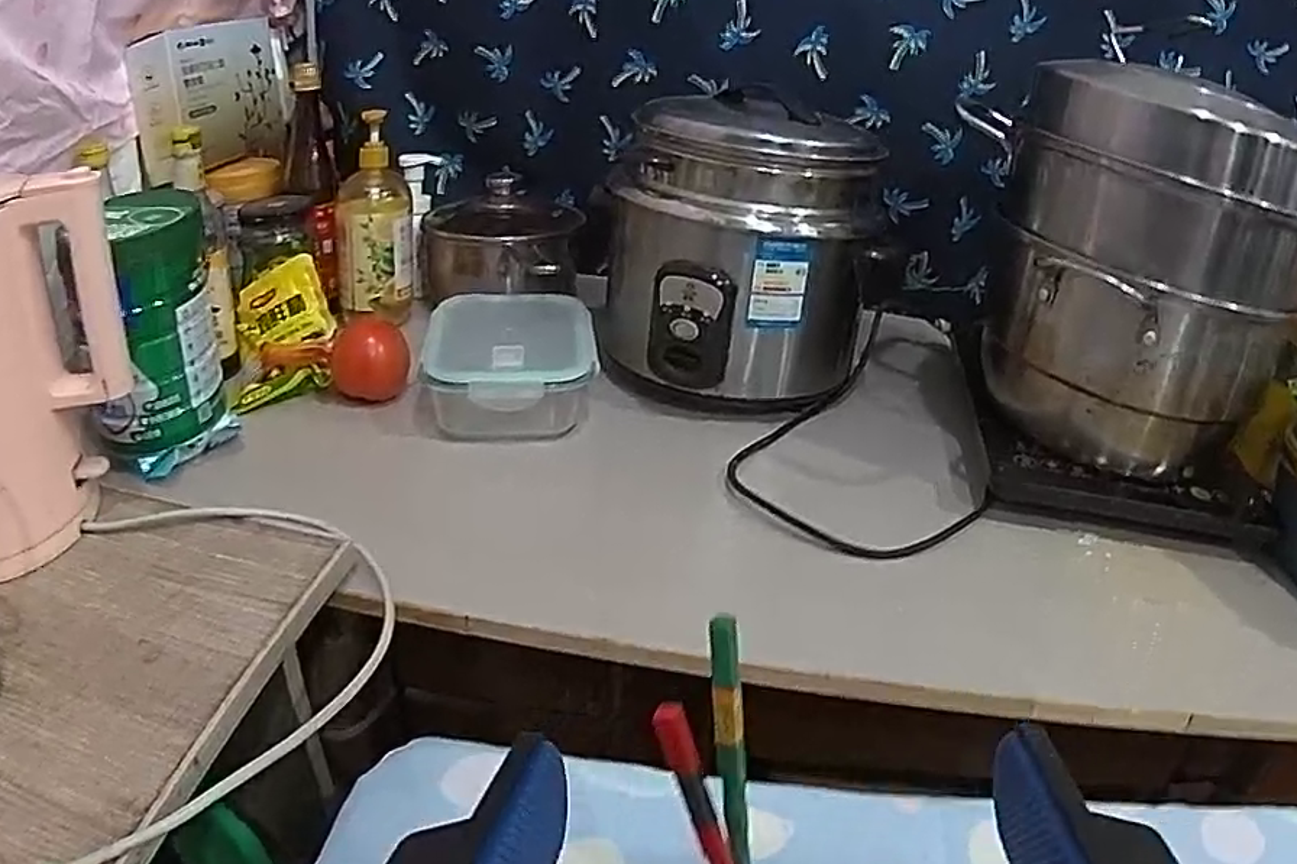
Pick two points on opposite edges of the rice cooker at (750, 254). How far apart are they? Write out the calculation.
Real size ~ 22.2 cm
Edges: (610, 243), (863, 264)
Size in pixels = sqrt((863 - 610)**2 + (264 - 243)**2) = 254 px
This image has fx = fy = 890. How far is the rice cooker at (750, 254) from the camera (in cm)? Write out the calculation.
Distance from the camera = focal length * real size / size in pixels = 890 * 22.2 / 254 = 77.8 cm
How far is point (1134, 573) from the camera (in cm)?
67.7
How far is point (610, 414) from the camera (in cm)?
78.1
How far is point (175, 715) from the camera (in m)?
0.38
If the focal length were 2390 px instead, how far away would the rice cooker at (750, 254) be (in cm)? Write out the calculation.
Distance from the camera = focal length * real size / size in pixels = 2390 * 22.2 / 254 = 208.9 cm
